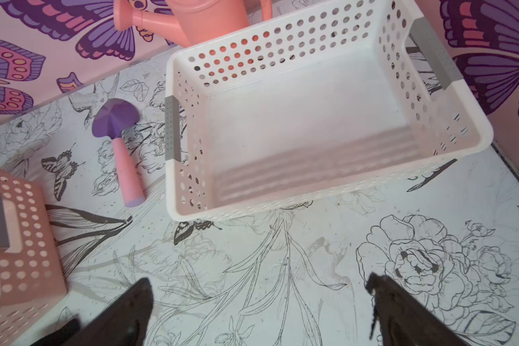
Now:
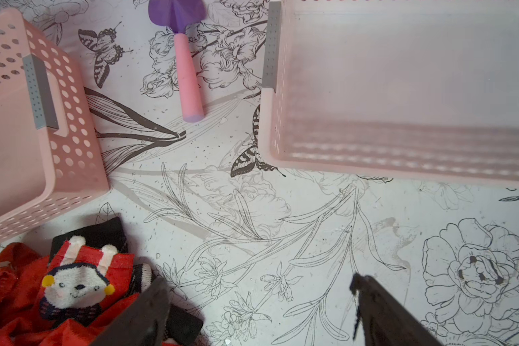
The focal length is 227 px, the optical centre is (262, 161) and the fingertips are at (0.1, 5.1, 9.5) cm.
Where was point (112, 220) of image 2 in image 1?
[69, 323]
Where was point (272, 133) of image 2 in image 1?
[179, 194]
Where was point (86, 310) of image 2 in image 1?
out of view
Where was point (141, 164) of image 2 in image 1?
[95, 259]
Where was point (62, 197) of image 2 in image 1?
[12, 312]
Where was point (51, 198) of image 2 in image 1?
out of view
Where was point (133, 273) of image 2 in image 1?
out of view
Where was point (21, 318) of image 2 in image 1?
out of view
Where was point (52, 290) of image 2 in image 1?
out of view
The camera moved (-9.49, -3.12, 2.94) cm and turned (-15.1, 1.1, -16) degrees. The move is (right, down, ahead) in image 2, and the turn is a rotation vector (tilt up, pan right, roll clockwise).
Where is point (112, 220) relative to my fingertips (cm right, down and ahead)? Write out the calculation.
Same point in image 1: (69, 323)
Lens distortion: small
Corrected for the turn = (69, 323) rotated by (15.1, -1.1, 16) degrees = (57, 197)
Parallax in x = 57 - 112 = -55 px
Pixels from centre = 57 - 262 = -205 px
Depth = (focal length * move right - pixels from centre * move ahead) / parallax = (227 * (-9.49) - (-205) * 2.94) / (-55) = (-2154.23 - (-602.7)) / (-55) = -1551.53 / (-55) = 28.2 cm
Right of the camera ~ -18.6 cm
Down from the camera ~ 6.8 cm
From the fingertips = (right, down, depth) - fingertips = (-18.6, 6.8, 28.2) - (0.1, 5.1, 9.5) = (-18.7, 1.7, 18.7) cm
Between the fingers? no
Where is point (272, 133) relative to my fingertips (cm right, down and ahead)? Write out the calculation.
Same point in image 1: (179, 194)
Lens distortion: small
Corrected for the turn = (179, 194) rotated by (15.1, -1.1, 16) degrees = (176, 109)
Parallax in x = 176 - 272 = -96 px
Pixels from centre = 176 - 262 = -86 px
Depth = (focal length * move right - pixels from centre * move ahead) / parallax = (227 * (-9.49) - (-86) * 2.94) / (-96) = (-2154.23 - (-252.84)) / (-96) = -1901.39 / (-96) = 19.8 cm
Right of the camera = (x - centre x) * depth / focal length = (272 - 262) * 19.8 / 227 = 0.9 cm
Down from the camera = (y - centre y) * depth / focal length = (133 - 161) * 19.8 / 227 = -2.4 cm
From the fingertips = (right, down, depth) - fingertips = (0.9, -2.4, 19.8) - (0.1, 5.1, 9.5) = (0.8, -7.5, 10.3) cm
Between the fingers? no
